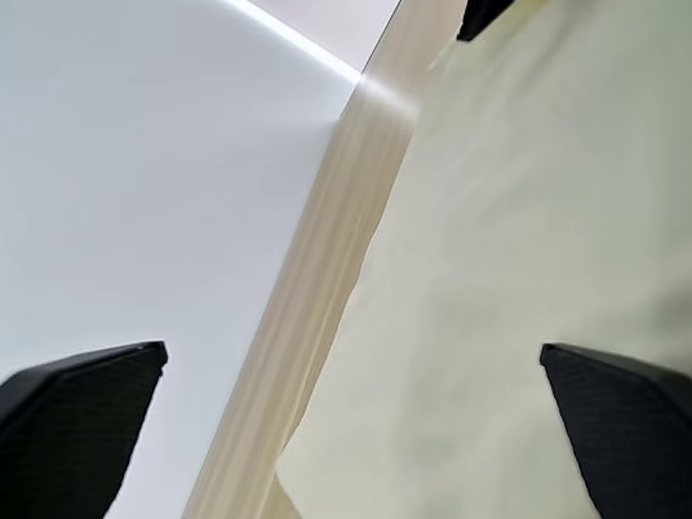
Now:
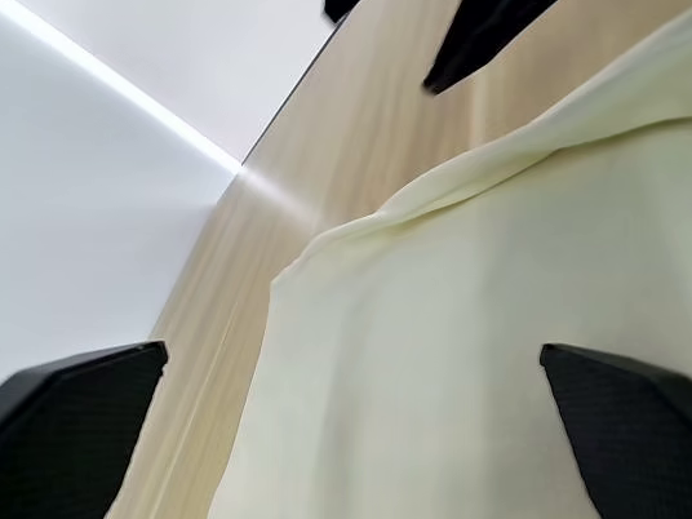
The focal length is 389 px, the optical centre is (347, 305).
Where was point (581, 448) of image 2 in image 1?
on the gripper
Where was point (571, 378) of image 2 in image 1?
on the gripper
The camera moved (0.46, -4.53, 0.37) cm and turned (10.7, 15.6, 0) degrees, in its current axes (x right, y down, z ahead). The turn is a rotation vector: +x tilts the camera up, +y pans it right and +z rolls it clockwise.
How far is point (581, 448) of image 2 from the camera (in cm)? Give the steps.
In image 1: it moves with the camera, so can't triangulate
Estimated depth ≈ 8.4 cm
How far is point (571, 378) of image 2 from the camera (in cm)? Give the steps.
In image 1: it moves with the camera, so can't triangulate
Estimated depth ≈ 8.7 cm
